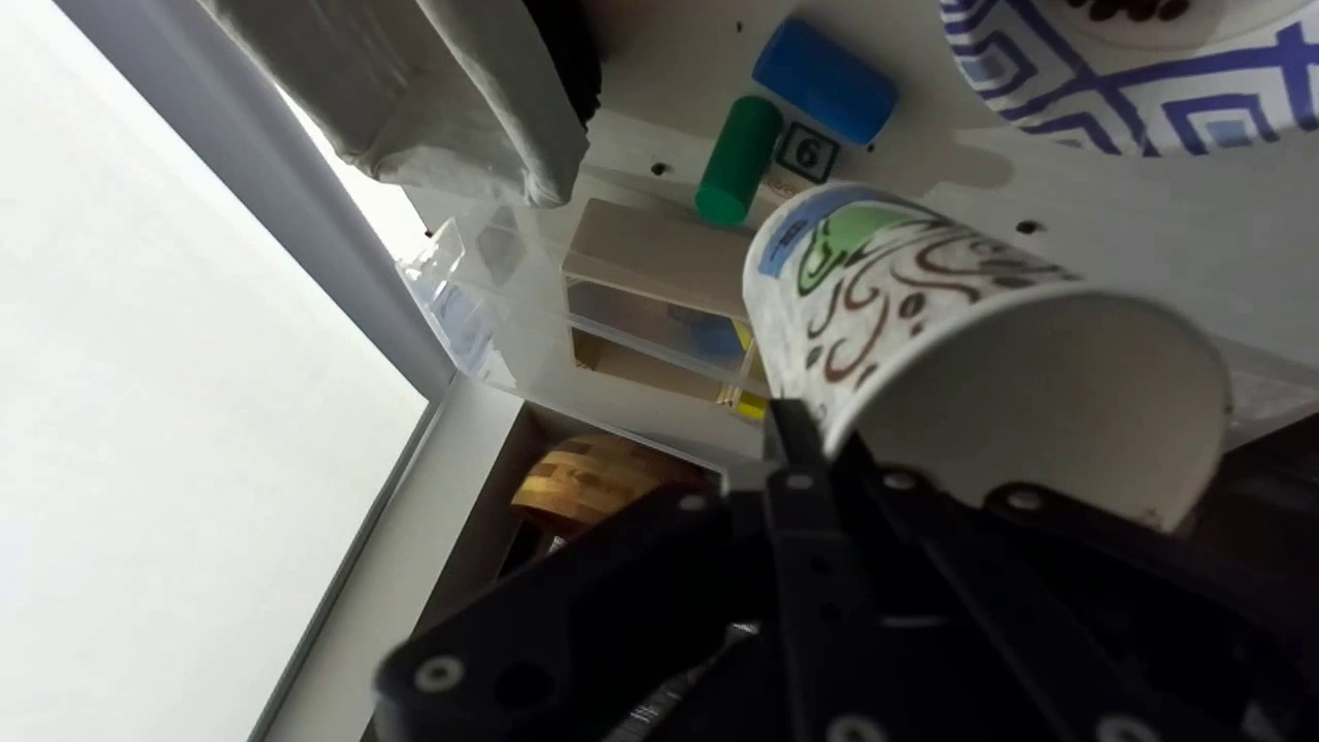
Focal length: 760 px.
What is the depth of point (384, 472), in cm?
101.9
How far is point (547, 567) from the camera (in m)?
0.104
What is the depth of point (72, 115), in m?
0.523
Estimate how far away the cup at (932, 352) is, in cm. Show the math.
Actual size ≈ 12.1 cm
Opposite edges: (743, 283), (1217, 456)
Size in the image = sqrt((1217 - 743)^2 + (456 - 283)^2) = 505 px
Depth = focal length * actual size / size in the image = 760 * 12.1 / 505 = 18.2 cm
